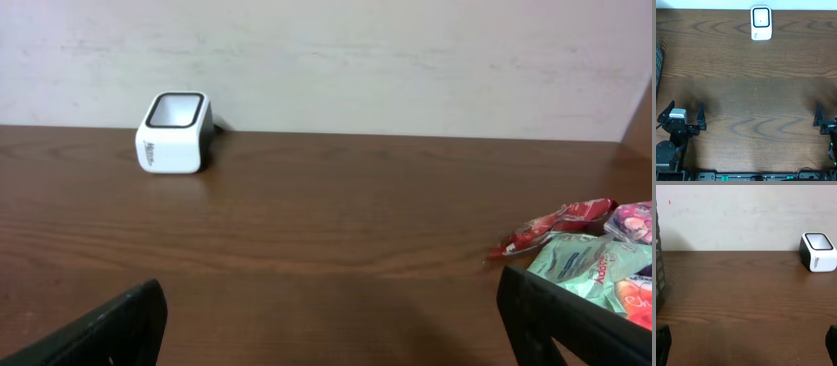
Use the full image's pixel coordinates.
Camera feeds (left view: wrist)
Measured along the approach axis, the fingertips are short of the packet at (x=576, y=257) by 17.8 cm.
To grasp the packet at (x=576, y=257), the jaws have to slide right.
